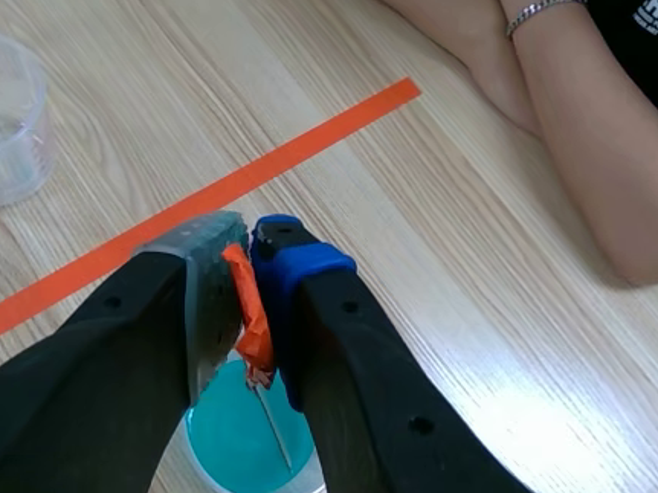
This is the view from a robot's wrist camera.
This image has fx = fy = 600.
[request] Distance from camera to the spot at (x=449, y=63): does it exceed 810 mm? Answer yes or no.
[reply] No
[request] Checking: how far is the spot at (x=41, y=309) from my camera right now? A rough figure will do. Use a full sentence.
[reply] Seen from the camera, the spot at (x=41, y=309) lies at a depth of 393 mm.
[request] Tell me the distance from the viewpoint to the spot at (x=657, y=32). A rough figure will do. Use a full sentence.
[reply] In camera coordinates, the spot at (x=657, y=32) has a depth of 443 mm.
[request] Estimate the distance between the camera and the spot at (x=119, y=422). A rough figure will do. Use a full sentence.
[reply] In this image, the depth of the spot at (x=119, y=422) is roughly 83 mm.
